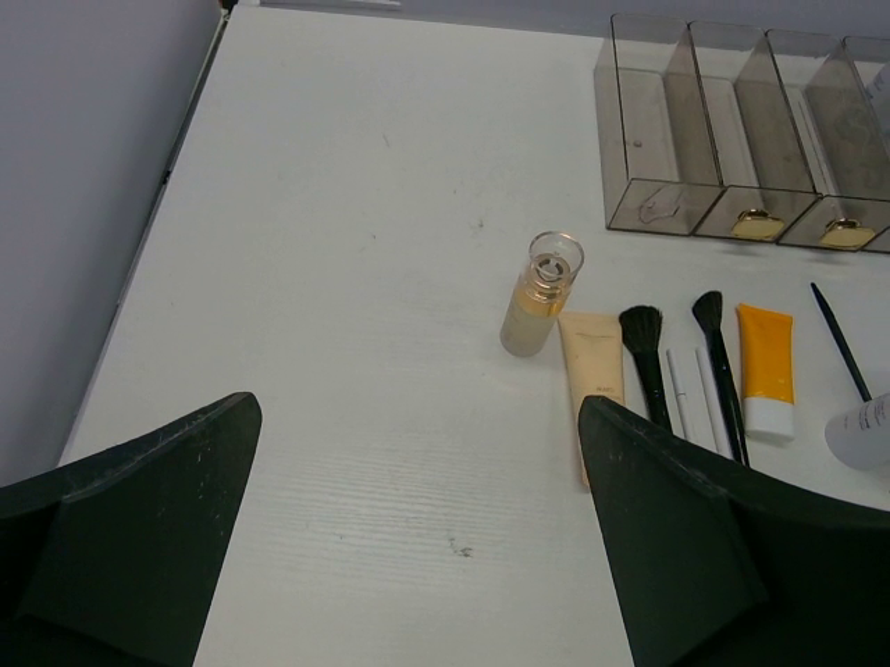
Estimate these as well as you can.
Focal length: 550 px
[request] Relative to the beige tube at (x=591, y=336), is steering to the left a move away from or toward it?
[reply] Away from
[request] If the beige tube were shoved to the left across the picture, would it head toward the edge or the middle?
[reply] The middle
